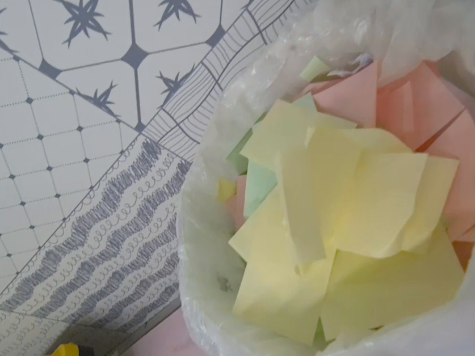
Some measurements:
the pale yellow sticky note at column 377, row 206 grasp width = 0.032 m
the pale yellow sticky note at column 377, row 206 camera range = 0.191 m
